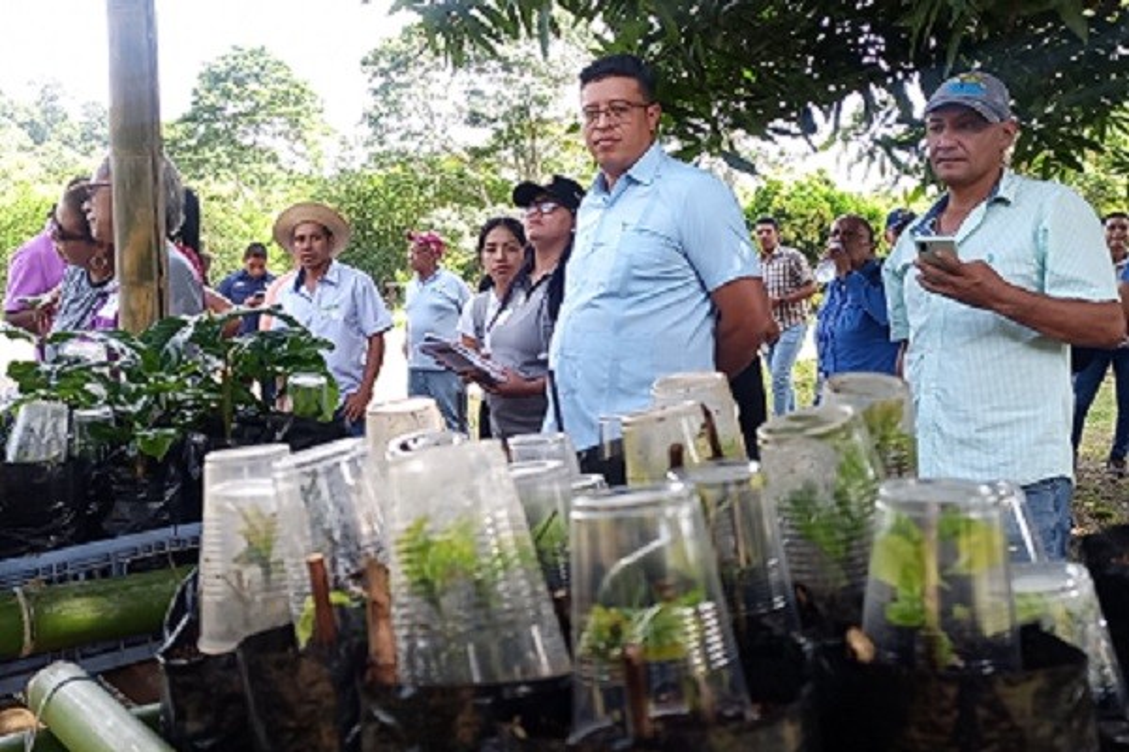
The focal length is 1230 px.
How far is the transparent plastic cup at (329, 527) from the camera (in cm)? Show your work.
Edge pixels: (330, 442), (352, 592)
True size ~ 14.1 cm
Size in pixels = sqrt((352 - 330)**2 + (592 - 442)**2) = 152 px
Depth = focal length * true size / size in pixels = 1230 * 14.1 / 152 = 114.1 cm
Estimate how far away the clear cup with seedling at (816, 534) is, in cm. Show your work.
Edge pixels: (803, 409), (860, 622)
True size ~ 20.4 cm
Size in pixels = sqrt((860 - 803)**2 + (622 - 409)**2) = 220 px
Depth = focal length * true size / size in pixels = 1230 * 20.4 / 220 = 114.1 cm
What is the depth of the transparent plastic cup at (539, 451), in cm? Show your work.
Edge pixels: (507, 441), (576, 457)
True size ~ 8.0 cm
Size in pixels = sqrt((576 - 507)**2 + (457 - 441)**2) = 71 px
Depth = focal length * true size / size in pixels = 1230 * 8.0 / 71 = 138.6 cm
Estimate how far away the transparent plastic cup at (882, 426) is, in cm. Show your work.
Edge pixels: (828, 378), (914, 476)
True size ~ 14.2 cm
Size in pixels = sqrt((914 - 828)**2 + (476 - 378)**2) = 130 px
Depth = focal length * true size / size in pixels = 1230 * 14.2 / 130 = 134.4 cm
